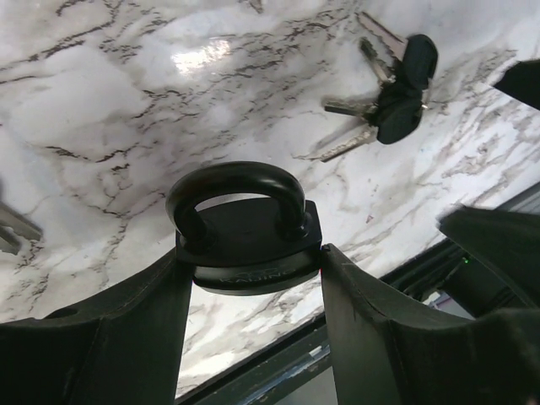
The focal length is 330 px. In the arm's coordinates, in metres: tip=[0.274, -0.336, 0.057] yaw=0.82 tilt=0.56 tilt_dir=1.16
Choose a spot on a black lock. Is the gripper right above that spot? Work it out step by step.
Black lock: at (251, 246)
Spot straight below the gripper: (258, 248)
Gap right in the picture ≈ -0.011 m
Gap up in the picture ≈ 0.022 m
Picture right, in the arm's axes = (cos(yaw), sin(yaw)) = (cos(0.82), sin(0.82)) = (0.682, 0.731)
Picture up, in the arm's axes = (-sin(yaw), cos(yaw)) = (-0.731, 0.682)
Move = gap right × picture right + gap up × picture up = -0.011 × (0.682, 0.731) + 0.022 × (-0.731, 0.682) = (-0.024, 0.007) m
Goal = tip + move = (0.274, -0.336) + (-0.024, 0.007) = (0.250, -0.329) m
Length of the move = √((-0.024)² + 0.007²) = 0.025 m
Lined up (within 0.02 m)? 0.025 ≥ 0.02, so no
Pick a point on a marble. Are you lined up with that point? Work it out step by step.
Marble: at (128, 94)
Spot straight below the gripper: (258, 248)
Gap right in the picture ≈ -0.031 m
Gap up in the picture ≈ 0.064 m
Picture right, in the arm's axes = (cos(yaw), sin(yaw)) = (cos(0.82), sin(0.82)) = (0.682, 0.731)
Picture up, in the arm's axes = (-sin(yaw), cos(yaw)) = (-0.731, 0.682)
Move = gap right × picture right + gap up × picture up = -0.031 × (0.682, 0.731) + 0.064 × (-0.731, 0.682) = (-0.068, 0.021) m
Goal = tip + move = (0.274, -0.336) + (-0.068, 0.021) = (0.206, -0.315) m
Length of the move = √((-0.068)² + 0.021²) = 0.071 m
Lined up (within 0.02 m)? 0.071 ≥ 0.02, so no
